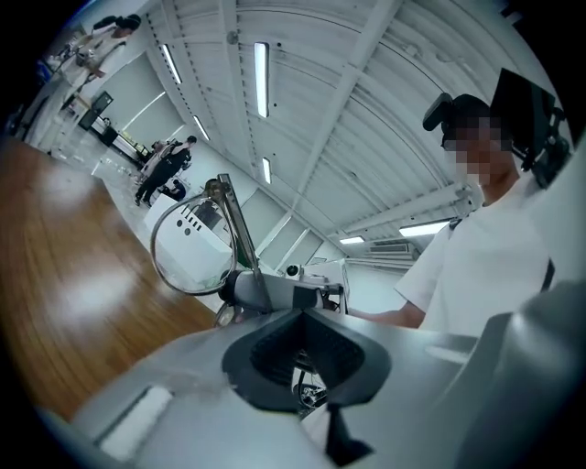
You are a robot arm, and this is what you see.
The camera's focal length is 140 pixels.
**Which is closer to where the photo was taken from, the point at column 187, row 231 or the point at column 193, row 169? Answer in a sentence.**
Comparing the point at column 187, row 231 with the point at column 193, row 169, the nearer to the camera is the point at column 187, row 231.

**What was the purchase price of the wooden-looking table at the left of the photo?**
The photo does not allow me to tell what the table cost.

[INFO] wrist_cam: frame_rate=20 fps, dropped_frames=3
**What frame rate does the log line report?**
20 fps

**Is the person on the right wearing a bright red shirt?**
No, the person on the right is wearing a white shirt.

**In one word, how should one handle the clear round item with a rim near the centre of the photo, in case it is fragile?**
Gently

